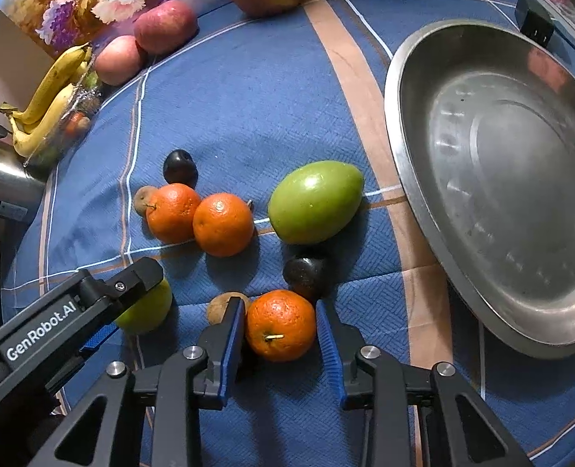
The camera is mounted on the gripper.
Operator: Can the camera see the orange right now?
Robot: Yes
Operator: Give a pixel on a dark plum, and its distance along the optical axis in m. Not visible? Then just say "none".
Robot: <305, 271>, 0.130 m
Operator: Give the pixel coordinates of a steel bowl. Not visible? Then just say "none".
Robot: <395, 88>
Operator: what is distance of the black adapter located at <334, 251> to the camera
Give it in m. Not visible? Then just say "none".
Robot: none
